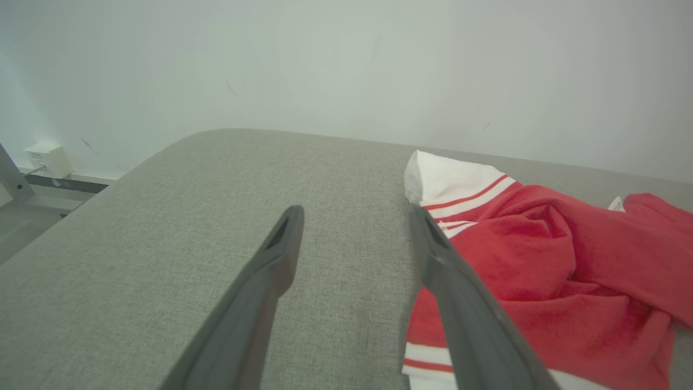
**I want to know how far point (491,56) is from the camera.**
approximately 507 millimeters

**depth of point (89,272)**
approximately 202 millimeters

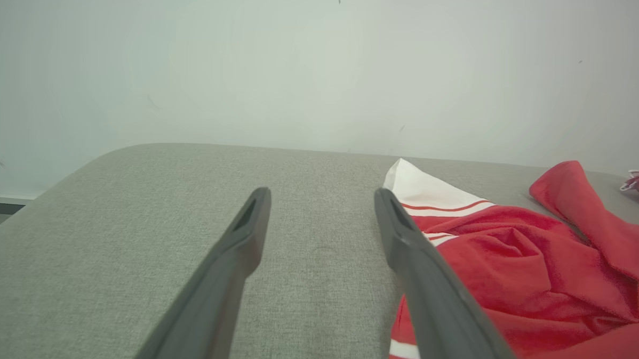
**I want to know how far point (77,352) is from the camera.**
approximately 162 millimeters

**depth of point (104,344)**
approximately 169 millimeters

